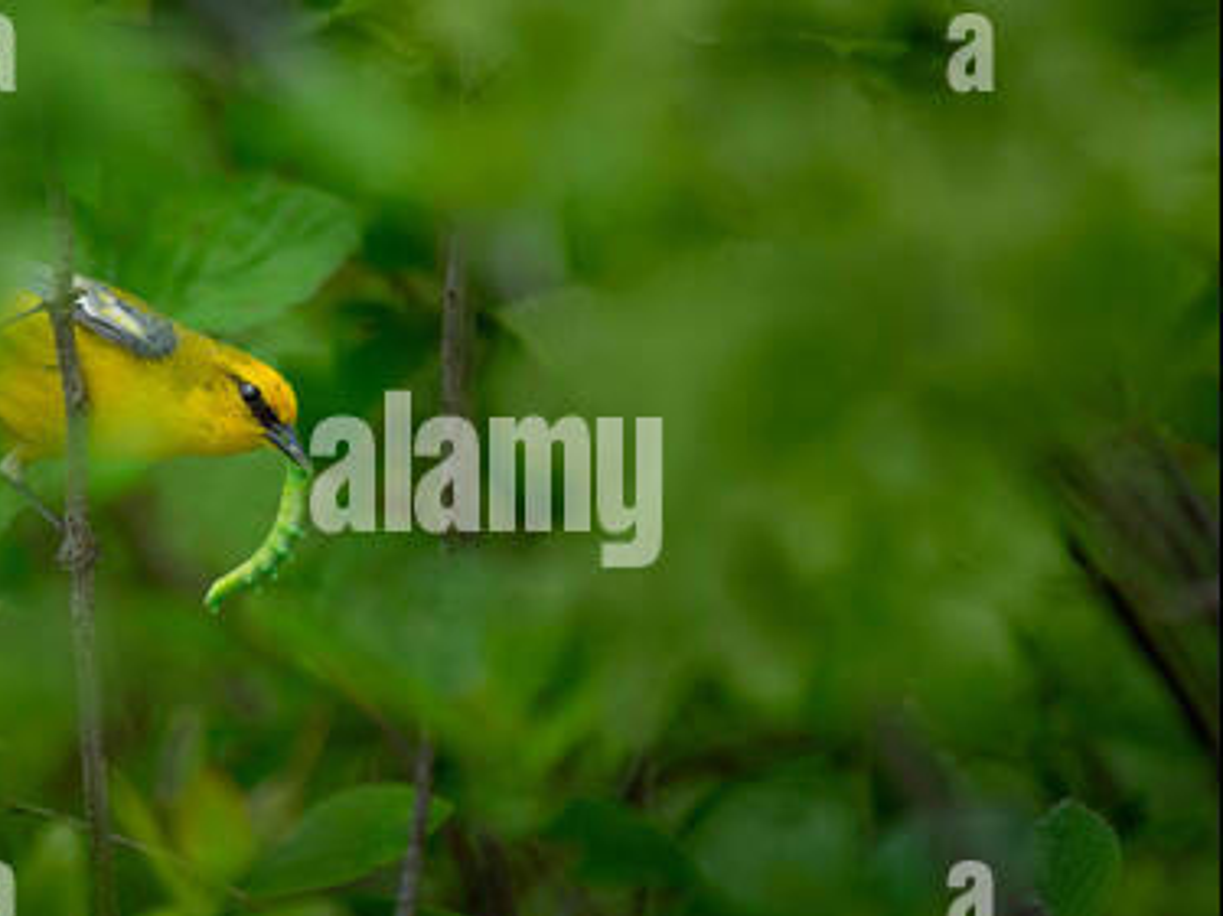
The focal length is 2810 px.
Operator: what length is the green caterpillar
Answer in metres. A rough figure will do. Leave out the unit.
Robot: 0.04
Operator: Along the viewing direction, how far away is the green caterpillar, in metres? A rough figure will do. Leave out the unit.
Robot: 0.67
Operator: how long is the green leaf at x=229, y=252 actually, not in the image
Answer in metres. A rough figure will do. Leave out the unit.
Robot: 0.07
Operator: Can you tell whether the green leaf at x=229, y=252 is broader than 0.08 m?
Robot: no
